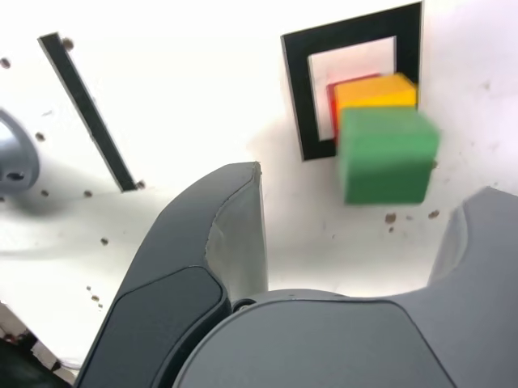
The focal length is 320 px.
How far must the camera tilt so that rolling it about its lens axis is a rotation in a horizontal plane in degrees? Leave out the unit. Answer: 34
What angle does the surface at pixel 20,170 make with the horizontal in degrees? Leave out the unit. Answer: 31
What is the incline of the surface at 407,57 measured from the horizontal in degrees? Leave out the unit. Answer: 0
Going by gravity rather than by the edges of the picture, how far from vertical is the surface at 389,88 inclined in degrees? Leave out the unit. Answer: 1
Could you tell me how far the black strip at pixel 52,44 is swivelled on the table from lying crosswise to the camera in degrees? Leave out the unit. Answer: 76
